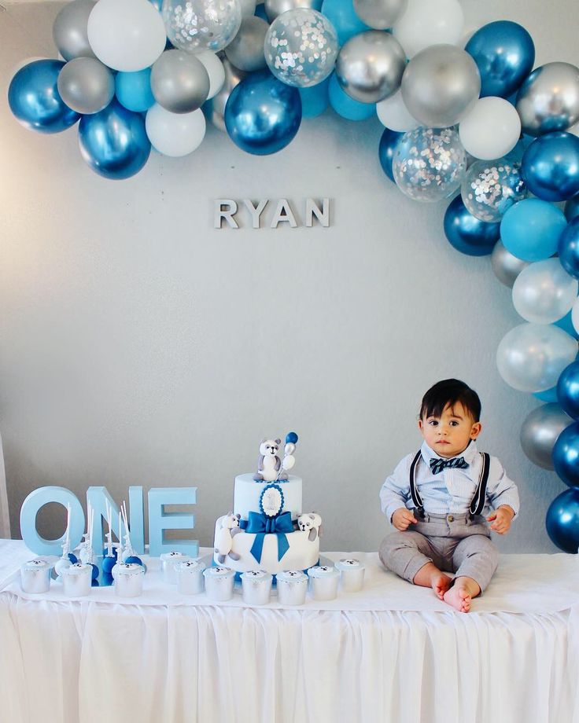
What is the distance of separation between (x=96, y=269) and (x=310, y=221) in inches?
29.3

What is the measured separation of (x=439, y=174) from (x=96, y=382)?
52.5 inches

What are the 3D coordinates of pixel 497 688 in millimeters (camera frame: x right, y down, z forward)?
(437, 688, 1601)

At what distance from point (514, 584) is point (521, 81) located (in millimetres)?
1333

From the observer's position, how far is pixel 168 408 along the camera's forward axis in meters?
2.59

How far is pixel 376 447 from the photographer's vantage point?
8.28 feet

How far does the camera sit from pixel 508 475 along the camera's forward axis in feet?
8.10

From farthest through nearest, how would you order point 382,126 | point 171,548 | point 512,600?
point 382,126
point 171,548
point 512,600

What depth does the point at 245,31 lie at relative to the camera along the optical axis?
210cm

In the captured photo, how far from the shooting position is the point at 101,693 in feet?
5.41

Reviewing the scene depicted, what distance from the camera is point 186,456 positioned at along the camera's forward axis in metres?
2.58

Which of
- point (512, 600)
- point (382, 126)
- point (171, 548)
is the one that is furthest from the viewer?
point (382, 126)

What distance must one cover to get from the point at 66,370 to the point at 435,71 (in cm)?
153

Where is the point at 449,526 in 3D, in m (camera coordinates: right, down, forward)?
(0.42, 0.43, 1.99)

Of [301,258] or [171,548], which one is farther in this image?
[301,258]

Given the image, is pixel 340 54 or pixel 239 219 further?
pixel 239 219

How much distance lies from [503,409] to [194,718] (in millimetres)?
1372

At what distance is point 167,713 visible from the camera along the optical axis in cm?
164

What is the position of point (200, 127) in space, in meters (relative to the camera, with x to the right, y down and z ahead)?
(-0.26, -0.69, 2.24)

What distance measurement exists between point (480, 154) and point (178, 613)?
1.40m

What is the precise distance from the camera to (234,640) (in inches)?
64.2

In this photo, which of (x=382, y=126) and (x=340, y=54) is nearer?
(x=340, y=54)

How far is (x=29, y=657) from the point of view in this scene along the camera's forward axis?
65.8 inches
